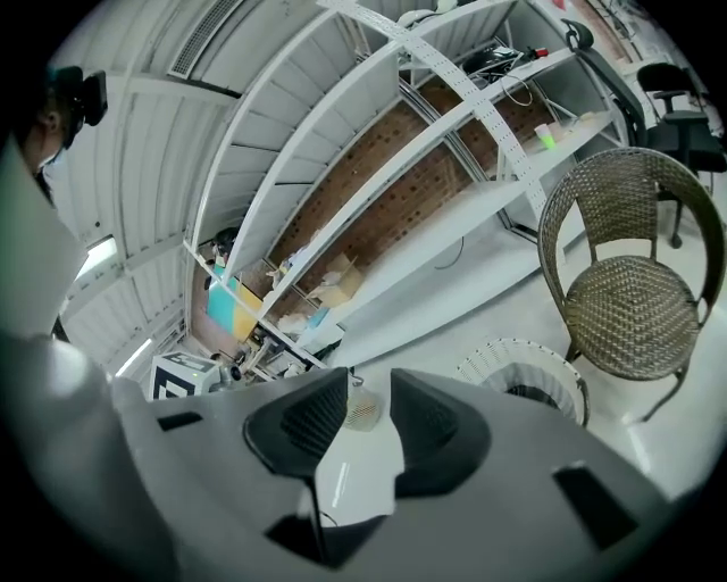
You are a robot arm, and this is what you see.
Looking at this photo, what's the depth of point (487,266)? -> roughly 0.993 meters
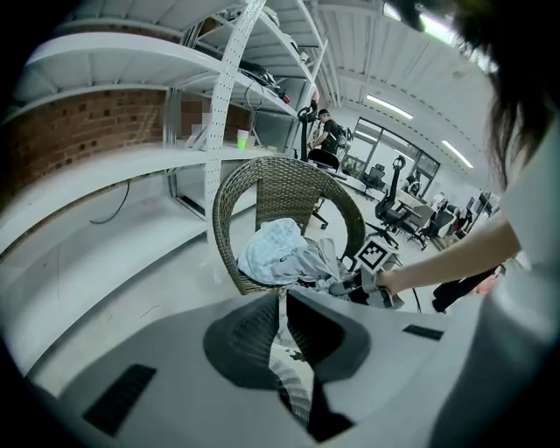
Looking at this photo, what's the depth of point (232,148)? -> roughly 0.780 meters
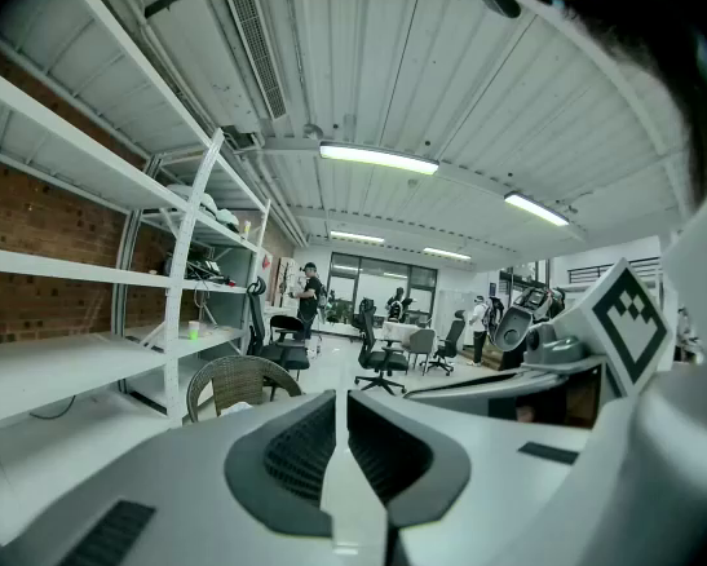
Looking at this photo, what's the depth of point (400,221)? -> roughly 4.072 meters
